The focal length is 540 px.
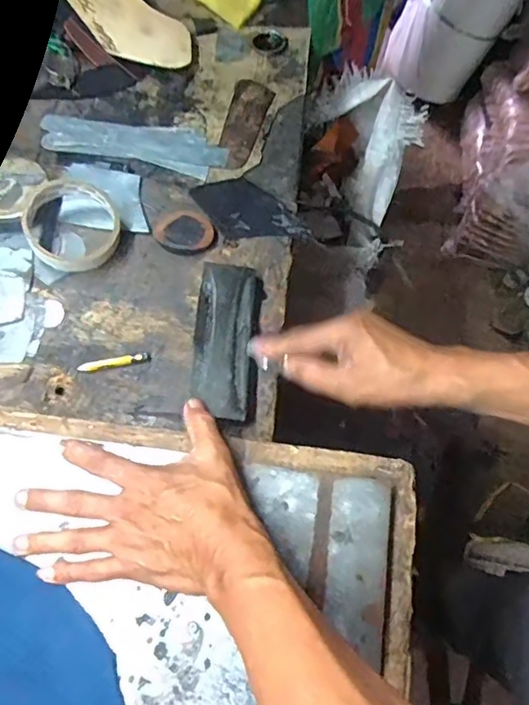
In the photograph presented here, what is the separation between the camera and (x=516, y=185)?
1.38 metres

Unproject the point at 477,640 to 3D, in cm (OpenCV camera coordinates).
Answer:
(36.6, 49.6, 92.8)

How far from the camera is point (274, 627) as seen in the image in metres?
0.28

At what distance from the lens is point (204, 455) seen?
1.269 feet

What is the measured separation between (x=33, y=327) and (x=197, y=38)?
1.435 feet

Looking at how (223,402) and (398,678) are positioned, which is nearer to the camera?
(398,678)

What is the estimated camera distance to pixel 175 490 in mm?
367

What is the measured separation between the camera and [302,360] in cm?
44.0

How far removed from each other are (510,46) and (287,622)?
6.069 ft

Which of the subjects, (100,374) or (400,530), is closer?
(400,530)

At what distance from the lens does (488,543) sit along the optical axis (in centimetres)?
122.7

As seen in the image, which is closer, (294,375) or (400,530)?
(400,530)

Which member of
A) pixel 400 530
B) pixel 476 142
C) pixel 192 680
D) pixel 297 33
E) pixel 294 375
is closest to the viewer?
pixel 192 680

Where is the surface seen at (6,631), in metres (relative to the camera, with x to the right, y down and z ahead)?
(-0.175, 0.190, 0.366)

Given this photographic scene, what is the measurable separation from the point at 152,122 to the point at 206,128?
0.206ft

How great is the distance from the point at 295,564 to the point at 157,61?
55.7cm

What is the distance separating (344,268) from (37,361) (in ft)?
1.59

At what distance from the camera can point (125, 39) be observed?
61.8cm

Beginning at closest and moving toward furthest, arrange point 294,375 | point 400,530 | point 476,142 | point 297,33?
point 400,530 → point 294,375 → point 297,33 → point 476,142

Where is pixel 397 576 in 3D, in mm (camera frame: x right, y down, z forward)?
(95, 159, 383)

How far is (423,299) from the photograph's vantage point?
1.53 metres

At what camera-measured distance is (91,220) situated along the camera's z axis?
53.3cm

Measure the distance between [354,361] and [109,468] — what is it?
7.85 inches
